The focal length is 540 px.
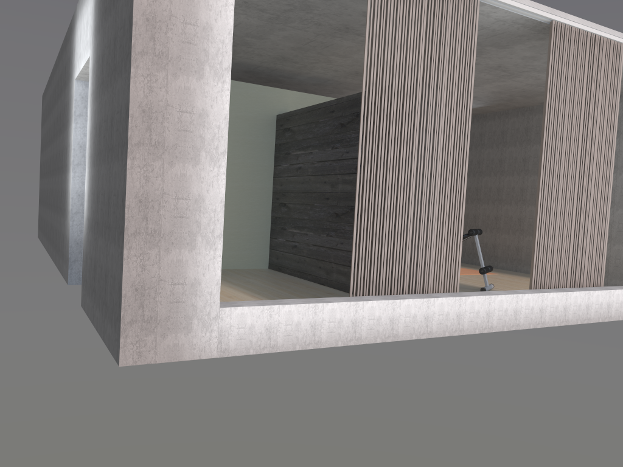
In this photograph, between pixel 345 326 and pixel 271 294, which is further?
pixel 271 294

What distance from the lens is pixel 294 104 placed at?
7.61 m

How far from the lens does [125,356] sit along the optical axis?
3.04 metres

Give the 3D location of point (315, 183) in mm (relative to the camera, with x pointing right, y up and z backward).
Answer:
(48, 604, -6495)

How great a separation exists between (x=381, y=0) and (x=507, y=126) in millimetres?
6062

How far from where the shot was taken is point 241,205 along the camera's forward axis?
24.1ft

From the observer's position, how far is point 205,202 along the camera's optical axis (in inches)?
126

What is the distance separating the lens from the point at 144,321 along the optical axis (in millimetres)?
3082

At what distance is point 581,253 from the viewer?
17.7 feet

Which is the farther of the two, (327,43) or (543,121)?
(327,43)

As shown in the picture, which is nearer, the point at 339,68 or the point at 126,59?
the point at 126,59

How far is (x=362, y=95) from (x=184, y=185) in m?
1.57

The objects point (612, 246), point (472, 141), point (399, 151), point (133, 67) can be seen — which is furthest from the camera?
point (472, 141)

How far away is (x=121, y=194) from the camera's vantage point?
3083mm

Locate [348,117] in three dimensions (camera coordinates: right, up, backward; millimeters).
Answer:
(403, 1268, -5903)

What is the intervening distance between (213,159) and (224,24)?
0.80 m

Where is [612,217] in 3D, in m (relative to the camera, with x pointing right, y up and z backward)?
(4.29, 0.22, -7.69)

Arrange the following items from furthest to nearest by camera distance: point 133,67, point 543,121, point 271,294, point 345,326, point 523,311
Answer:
point 271,294, point 543,121, point 523,311, point 345,326, point 133,67

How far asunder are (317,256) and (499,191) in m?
4.55

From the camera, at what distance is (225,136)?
324 centimetres

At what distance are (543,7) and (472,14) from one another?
0.86 m

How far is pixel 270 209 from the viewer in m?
7.54

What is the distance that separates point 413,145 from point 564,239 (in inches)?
81.3
